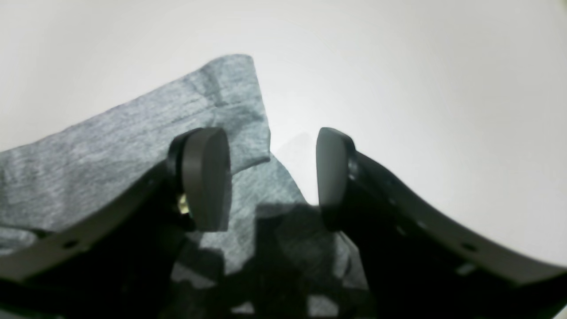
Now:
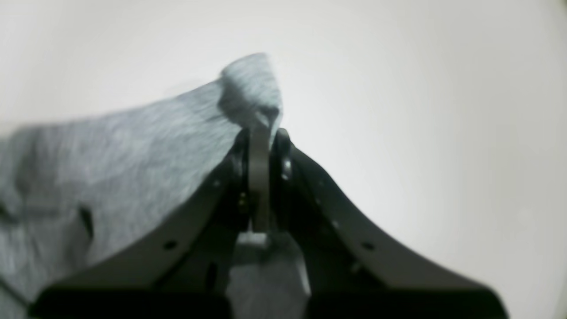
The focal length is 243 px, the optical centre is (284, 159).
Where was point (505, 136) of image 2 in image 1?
out of view
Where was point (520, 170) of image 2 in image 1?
out of view
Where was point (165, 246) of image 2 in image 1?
on the gripper
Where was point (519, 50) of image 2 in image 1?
out of view
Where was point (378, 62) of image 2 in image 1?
out of view
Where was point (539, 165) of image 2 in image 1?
out of view
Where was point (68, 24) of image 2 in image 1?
out of view
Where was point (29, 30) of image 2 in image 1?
out of view
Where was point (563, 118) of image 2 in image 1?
out of view
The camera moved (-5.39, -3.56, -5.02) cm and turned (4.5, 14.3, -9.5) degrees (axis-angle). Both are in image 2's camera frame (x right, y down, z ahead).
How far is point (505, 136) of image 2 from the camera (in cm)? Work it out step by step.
Same point in image 1: out of view, so can't triangulate
Estimated depth ≈ 19.9 cm
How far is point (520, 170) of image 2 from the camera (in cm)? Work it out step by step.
Same point in image 1: out of view, so can't triangulate
Estimated depth ≈ 19.9 cm
